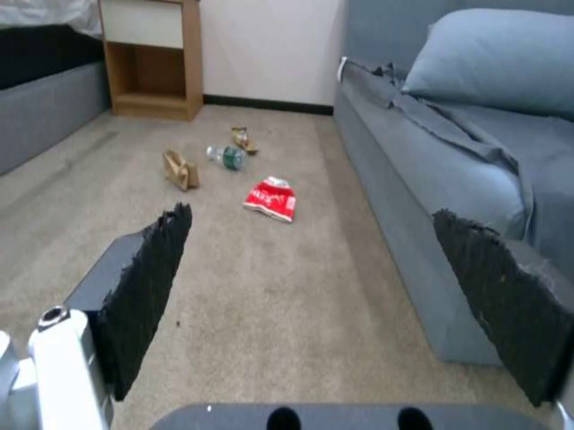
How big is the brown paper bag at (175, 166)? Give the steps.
Physical size ≈ 16.3 cm
Edges: (162, 156), (198, 185)
Size in the image = √((198 - 162)² + (185 - 156)²) = 46 px
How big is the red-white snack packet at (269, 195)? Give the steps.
Physical size ≈ 15.2 cm
Edges: (251, 189), (295, 205)
Size in the image = √((295 - 251)² + (205 - 189)²) = 47 px
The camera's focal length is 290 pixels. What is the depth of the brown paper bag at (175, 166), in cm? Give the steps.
Distance from the camera = focal length · physical size / size in the image = 290 · 16.3 / 46 = 102.8 cm
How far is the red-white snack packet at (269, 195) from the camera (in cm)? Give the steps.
Distance from the camera = focal length · physical size / size in the image = 290 · 15.2 / 47 = 93.8 cm
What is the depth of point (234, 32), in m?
1.68
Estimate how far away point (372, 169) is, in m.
0.98
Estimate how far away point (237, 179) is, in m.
1.09
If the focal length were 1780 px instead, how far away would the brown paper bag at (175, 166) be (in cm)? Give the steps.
Distance from the camera = focal length · physical size / size in the image = 1780 · 16.3 / 46 = 630.7 cm
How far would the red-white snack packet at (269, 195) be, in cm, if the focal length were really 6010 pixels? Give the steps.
Distance from the camera = focal length · physical size / size in the image = 6010 · 15.2 / 47 = 1943.7 cm
